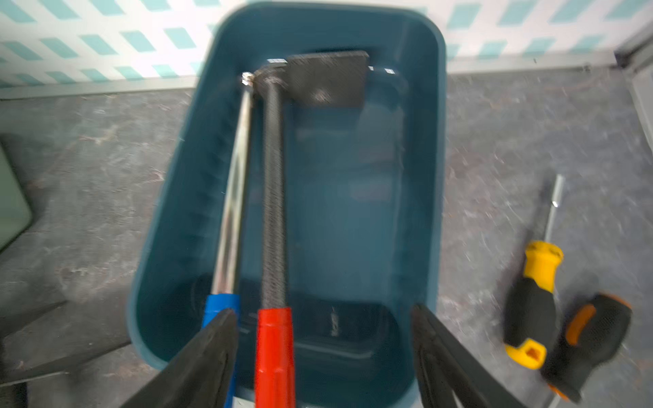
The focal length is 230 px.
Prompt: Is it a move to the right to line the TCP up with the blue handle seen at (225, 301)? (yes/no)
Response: No

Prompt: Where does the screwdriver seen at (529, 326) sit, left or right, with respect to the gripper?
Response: Right, that's it.

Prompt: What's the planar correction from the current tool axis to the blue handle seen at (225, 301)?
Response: To line the gripper up with the blue handle seen at (225, 301) in its own frame, it should move 0.078 m to the left and 0.062 m down.

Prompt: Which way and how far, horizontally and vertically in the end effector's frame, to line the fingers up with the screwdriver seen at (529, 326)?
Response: Shift 0.184 m to the right and 0.097 m down.

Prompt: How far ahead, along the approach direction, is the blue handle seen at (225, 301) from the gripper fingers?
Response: 0.067 m in the pointing direction.

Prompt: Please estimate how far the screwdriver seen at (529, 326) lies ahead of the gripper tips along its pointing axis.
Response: Something like 0.073 m.

